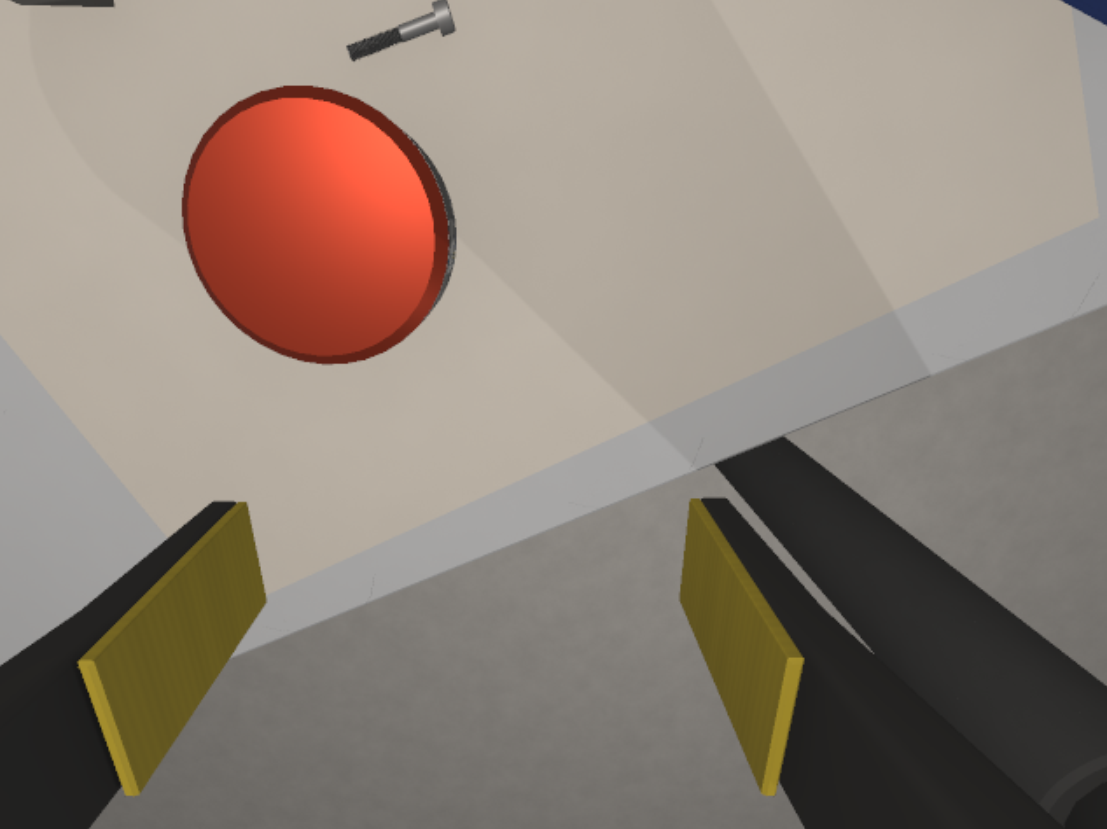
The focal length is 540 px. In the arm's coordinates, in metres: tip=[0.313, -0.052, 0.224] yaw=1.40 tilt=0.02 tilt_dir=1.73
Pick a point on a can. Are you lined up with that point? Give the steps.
Can: pixel (317, 224)
Spot straight below the gripper: (491, 376)
Error right in the image ≈ -0.051 m
Error up in the image ≈ 0.060 m
Image right, in the arm's axes = (cos(yaw), sin(yaw)) = (cos(1.40), sin(1.40)) = (0.170, 0.985)
Image up, in the arm's axes = (-sin(yaw), cos(yaw)) = (-0.985, 0.170)
Move = error right * image right + error up * image up = -0.051 * (0.170, 0.985) + 0.060 * (-0.985, 0.170) = (-0.068, -0.040) m
Target = tip + move = (0.313, -0.052) + (-0.068, -0.040) = (0.245, -0.092) m
Distance to move = sqrt((-0.068)^2 + (-0.040)^2) = 0.079 m
Lined up (within 0.02 m)? 0.079 >= 0.02, so no
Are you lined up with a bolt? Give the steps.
Bolt: pixel (406, 32)
Spot straight below the gripper: (491, 376)
Error right in the image ≈ -0.024 m
Error up in the image ≈ 0.119 m
Image right, in the arm's axes = (cos(yaw), sin(yaw)) = (cos(1.40), sin(1.40)) = (0.170, 0.985)
Image up, in the arm's axes = (-sin(yaw), cos(yaw)) = (-0.985, 0.170)
Move = error right * image right + error up * image up = -0.024 * (0.170, 0.985) + 0.119 * (-0.985, 0.170) = (-0.121, -0.003) m
Target = tip + move = (0.313, -0.052) + (-0.121, -0.003) = (0.192, -0.055) m
Distance to move = sqrt((-0.121)^2 + (-0.003)^2) = 0.121 m
Lined up (within 0.02 m)? 0.121 >= 0.02, so no
